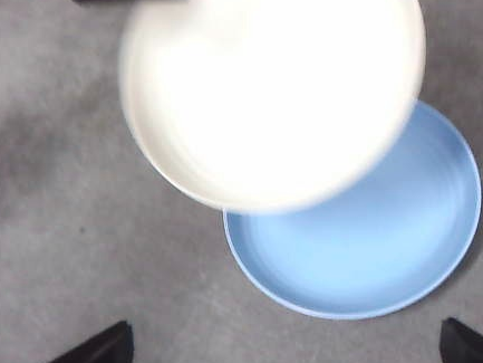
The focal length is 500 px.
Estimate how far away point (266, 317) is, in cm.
38.9
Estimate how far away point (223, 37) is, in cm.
33.8
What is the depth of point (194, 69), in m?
0.346
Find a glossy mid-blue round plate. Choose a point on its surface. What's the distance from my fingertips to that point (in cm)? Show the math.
Where the fingertips would meet: pixel (290, 336), depth ≈ 12.3 cm
Glossy mid-blue round plate: pixel (367, 241), depth ≈ 39.5 cm
Forward = object depth − fingertip depth = 39.5 − 12.3 = 27.2 cm
Right of the fingertips ≈ 6.3 cm
Down from the fingertips ≈ -0.9 cm
Straight-line distance = √(forward² + right² + down²) = √(27.2² + 6.3² + (-0.9)²) = 27.9 cm
